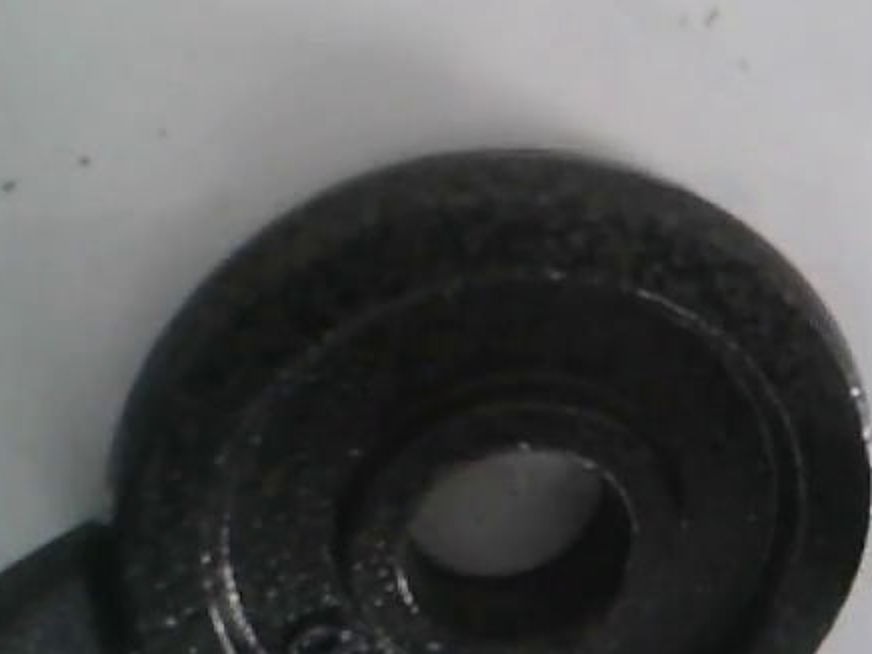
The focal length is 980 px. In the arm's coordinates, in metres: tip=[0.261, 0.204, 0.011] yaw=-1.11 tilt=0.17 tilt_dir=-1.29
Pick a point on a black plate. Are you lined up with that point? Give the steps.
Black plate: pixel (571, 331)
Spot straight below the gripper: (524, 521)
Error right in the image ≈ 0.003 m
Error up in the image ≈ 0.031 m
Image right, in the arm's axes = (cos(yaw), sin(yaw)) = (cos(-1.11), sin(-1.11)) = (0.445, -0.896)
Image up, in the arm's axes = (-sin(yaw), cos(yaw)) = (0.896, 0.445)
Move = error right · image right + error up · image up = 0.003 · (0.445, -0.896) + 0.031 · (0.896, 0.445) = (0.029, 0.011) m
New position = tip + move = (0.261, 0.204) + (0.029, 0.011) = (0.290, 0.215) m
Length of the move = √(0.029² + 0.011²) = 0.031 m
Lined up (within 0.02 m)? 0.031 ≥ 0.02, so no
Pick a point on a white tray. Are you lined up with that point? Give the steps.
White tray: pixel (509, 11)
Spot straight below the gripper: (524, 521)
Error right in the image ≈ -0.003 m
Error up in the image ≈ 0.065 m
Image right, in the arm's axes = (cos(yaw), sin(yaw)) = (cos(-1.11), sin(-1.11)) = (0.445, -0.896)
Image up, in the arm's axes = (-sin(yaw), cos(yaw)) = (0.896, 0.445)
Move = error right · image right + error up · image up = -0.003 · (0.445, -0.896) + 0.065 · (0.896, 0.445) = (0.057, 0.032) m
New position = tip + move = (0.261, 0.204) + (0.057, 0.032) = (0.318, 0.236) m
Length of the move = √(0.057² + 0.032²) = 0.065 m
Lined up (within 0.02 m)? 0.065 ≥ 0.02, so no
